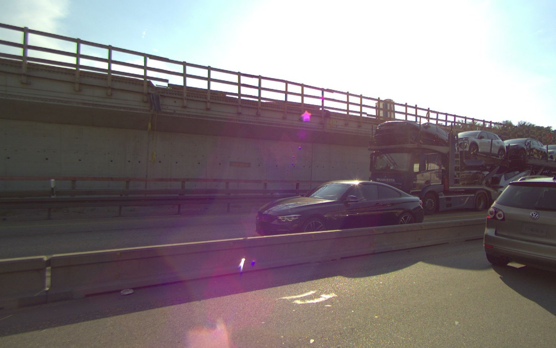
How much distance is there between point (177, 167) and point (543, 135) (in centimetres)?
3790

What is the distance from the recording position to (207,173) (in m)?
16.4

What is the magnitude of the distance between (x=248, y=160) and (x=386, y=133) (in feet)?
24.9

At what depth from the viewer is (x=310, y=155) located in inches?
770

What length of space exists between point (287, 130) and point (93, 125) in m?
9.55

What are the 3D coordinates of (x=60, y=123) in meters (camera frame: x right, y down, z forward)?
(-9.10, -2.04, 13.30)

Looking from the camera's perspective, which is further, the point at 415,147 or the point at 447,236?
the point at 415,147

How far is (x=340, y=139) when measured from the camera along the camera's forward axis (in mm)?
20410

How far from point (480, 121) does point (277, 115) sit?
20233mm

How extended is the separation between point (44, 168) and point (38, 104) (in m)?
2.53

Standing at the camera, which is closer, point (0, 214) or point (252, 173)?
point (0, 214)

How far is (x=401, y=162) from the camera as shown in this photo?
50.1 feet

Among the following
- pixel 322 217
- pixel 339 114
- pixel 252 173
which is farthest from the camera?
pixel 339 114

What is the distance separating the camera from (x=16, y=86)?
1176 centimetres

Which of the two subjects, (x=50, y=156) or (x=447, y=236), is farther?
(x=50, y=156)

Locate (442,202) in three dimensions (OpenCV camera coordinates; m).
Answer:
(7.20, 1.19, 13.52)

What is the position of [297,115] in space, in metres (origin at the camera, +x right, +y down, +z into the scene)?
(1.13, -3.16, 17.78)

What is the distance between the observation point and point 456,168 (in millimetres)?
13938

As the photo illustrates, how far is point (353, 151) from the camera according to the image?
21.3 meters

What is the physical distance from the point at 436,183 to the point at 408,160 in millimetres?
2113

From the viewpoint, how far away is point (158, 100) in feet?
46.4

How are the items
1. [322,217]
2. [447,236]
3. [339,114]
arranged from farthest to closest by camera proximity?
[339,114] > [447,236] > [322,217]

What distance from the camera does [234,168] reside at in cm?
1713
